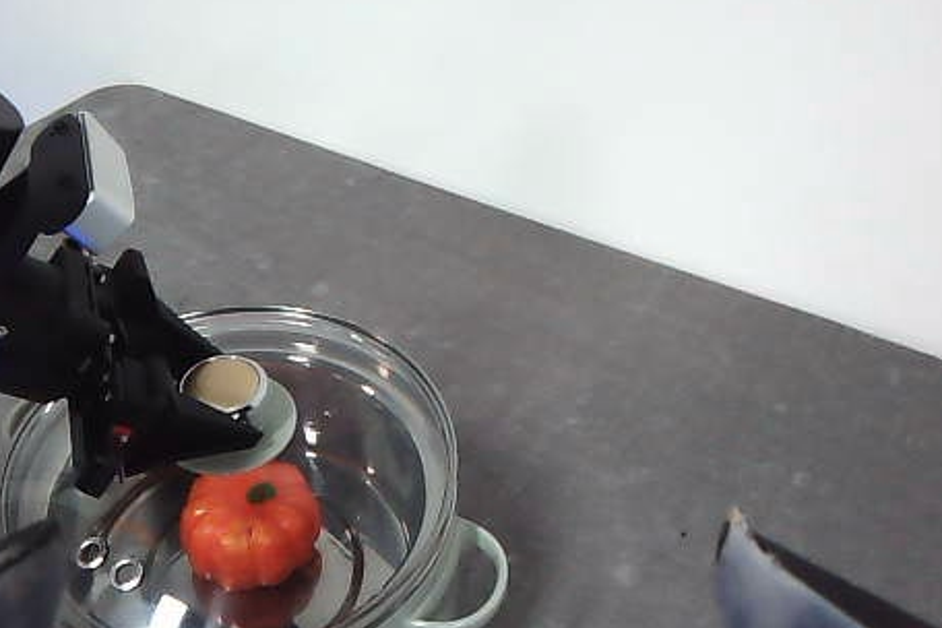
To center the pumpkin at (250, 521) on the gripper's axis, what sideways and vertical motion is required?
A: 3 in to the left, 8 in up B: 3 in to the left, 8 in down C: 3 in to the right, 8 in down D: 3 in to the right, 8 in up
B: 3 in to the left, 8 in down
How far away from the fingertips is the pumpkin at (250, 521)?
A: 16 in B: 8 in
A: 16 in
